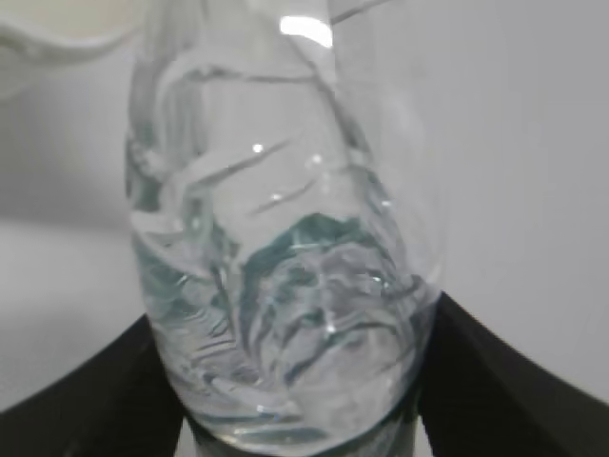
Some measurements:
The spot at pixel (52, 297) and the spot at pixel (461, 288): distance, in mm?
Close to 288 mm.

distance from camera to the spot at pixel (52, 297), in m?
About 0.197 m.

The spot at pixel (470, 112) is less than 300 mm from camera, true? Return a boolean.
False

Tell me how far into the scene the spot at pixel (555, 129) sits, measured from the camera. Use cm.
I'd say 36.1 cm.

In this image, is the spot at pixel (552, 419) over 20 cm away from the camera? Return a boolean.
False

